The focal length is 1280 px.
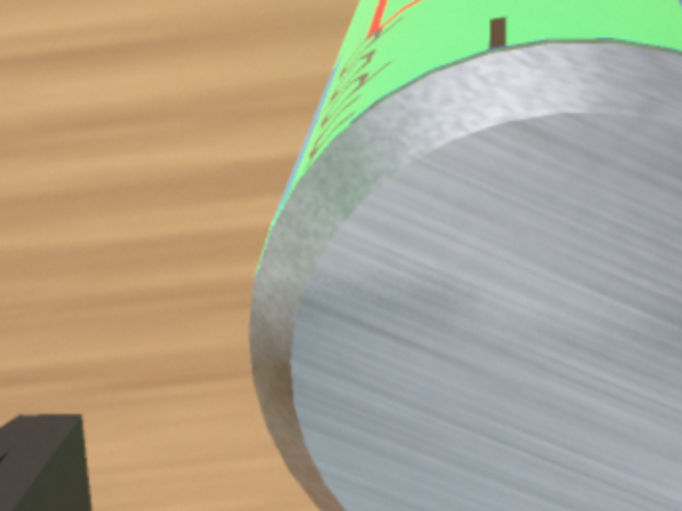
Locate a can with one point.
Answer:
(568,252)

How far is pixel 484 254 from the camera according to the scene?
0.095 m

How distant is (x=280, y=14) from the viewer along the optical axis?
0.227m

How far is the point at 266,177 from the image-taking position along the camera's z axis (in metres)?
0.241

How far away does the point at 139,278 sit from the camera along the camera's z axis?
0.833ft

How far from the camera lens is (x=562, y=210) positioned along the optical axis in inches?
3.66
